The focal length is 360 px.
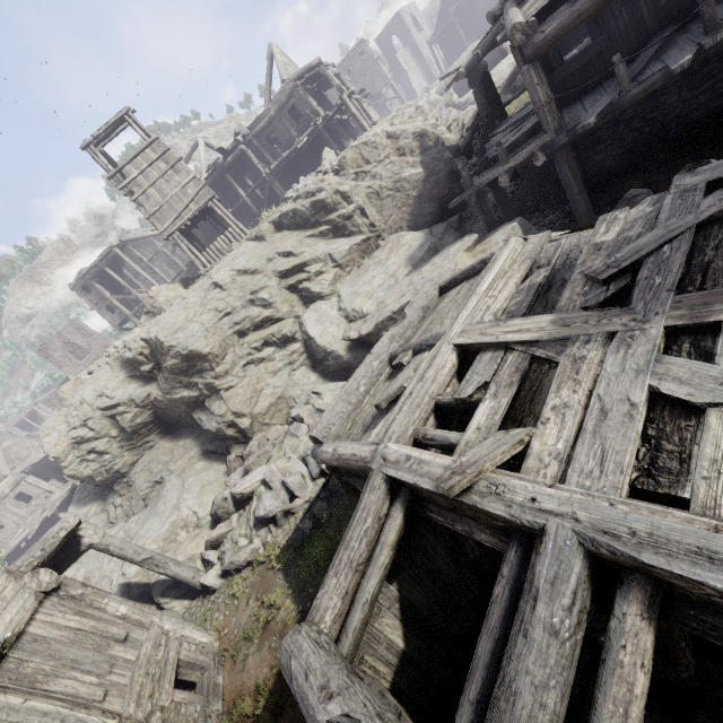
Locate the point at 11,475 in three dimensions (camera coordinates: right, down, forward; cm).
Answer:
(-2433, 790, 2516)

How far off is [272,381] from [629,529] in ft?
41.5

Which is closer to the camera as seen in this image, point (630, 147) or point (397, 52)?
point (630, 147)

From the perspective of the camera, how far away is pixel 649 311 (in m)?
3.49

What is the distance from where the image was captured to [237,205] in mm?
26312

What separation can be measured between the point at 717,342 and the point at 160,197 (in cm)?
2350

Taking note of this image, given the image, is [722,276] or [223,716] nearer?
[722,276]

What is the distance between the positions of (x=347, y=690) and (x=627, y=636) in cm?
218

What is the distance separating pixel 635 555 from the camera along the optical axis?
7.44 feet

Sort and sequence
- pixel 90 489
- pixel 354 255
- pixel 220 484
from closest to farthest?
pixel 220 484, pixel 354 255, pixel 90 489

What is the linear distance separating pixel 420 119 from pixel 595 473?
2437cm

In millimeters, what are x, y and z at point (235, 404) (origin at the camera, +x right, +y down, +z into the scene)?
(-4590, 1585, 13172)

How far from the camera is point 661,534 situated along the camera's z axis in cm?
223

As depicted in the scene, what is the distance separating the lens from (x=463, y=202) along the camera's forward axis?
732 inches

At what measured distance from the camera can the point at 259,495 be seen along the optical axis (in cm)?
1092

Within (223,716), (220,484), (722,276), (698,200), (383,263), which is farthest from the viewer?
(383,263)

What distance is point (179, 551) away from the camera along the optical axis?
1154 centimetres

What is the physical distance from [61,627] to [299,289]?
12.0 metres

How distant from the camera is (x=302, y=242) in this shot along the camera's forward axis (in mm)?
15961

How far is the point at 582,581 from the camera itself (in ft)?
8.16

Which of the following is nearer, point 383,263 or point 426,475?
point 426,475

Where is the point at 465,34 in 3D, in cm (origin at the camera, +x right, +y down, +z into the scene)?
(1348, -4218, 4662)

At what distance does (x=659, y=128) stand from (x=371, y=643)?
1416 cm
